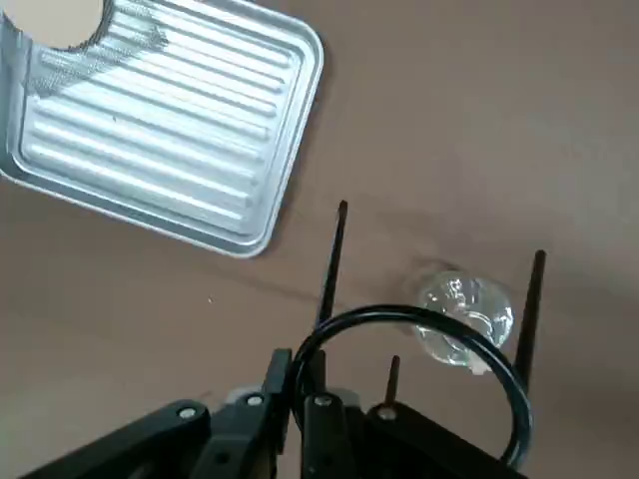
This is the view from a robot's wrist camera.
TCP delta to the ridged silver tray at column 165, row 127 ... left: 127mm, then up: 128mm, then forward: 187mm
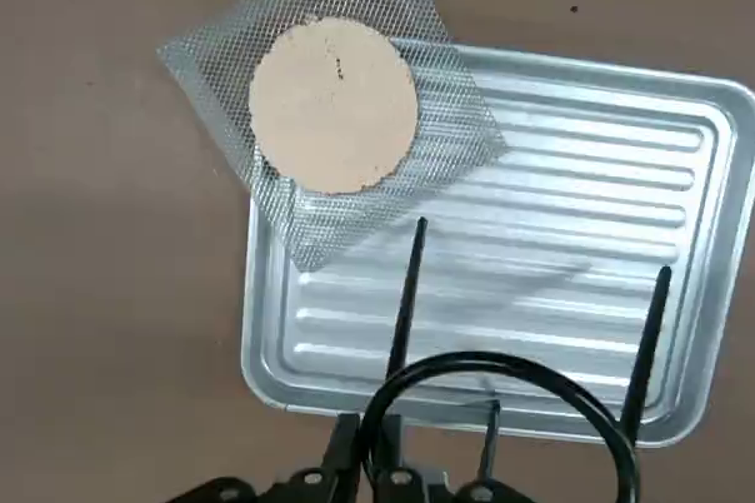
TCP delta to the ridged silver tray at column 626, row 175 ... right: 128mm, then up: 94mm, then forward: 115mm
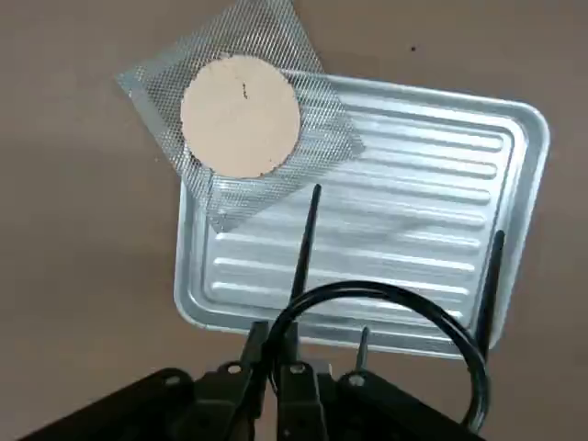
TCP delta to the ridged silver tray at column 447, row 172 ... right: 120mm, then up: 76mm, then forward: 122mm
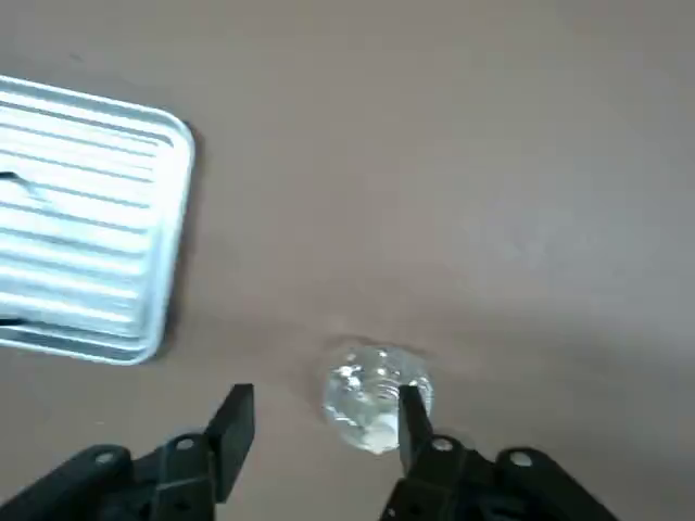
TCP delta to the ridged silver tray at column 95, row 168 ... left: 192mm, then up: 104mm, then forward: 179mm
